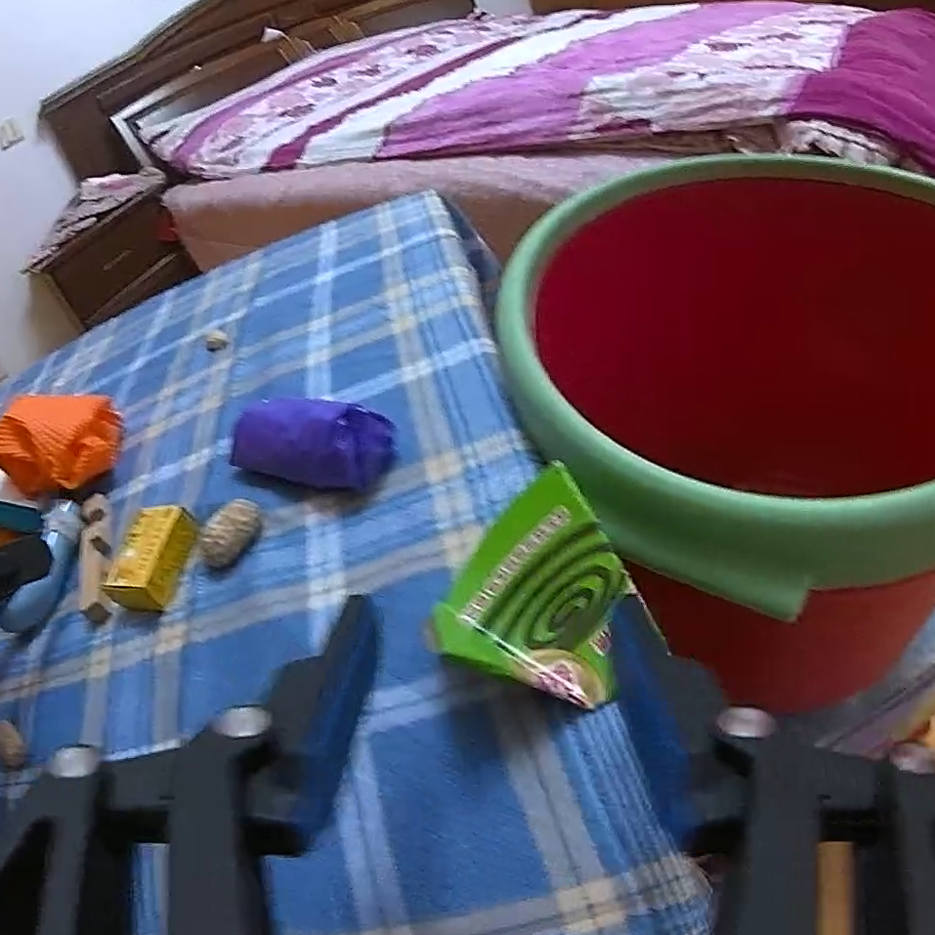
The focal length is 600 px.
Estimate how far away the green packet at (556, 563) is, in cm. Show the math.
Real size ≈ 5.0 cm
Endpoints: (513, 681), (582, 493)
Size in pixels = √((582 - 513)² + (681 - 493)²) = 200 px
Depth = focal length × real size / size in pixels = 600 × 5.0 / 200 = 15.0 cm
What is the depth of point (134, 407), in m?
0.329
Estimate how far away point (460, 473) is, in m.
0.212
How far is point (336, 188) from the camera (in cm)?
98.9
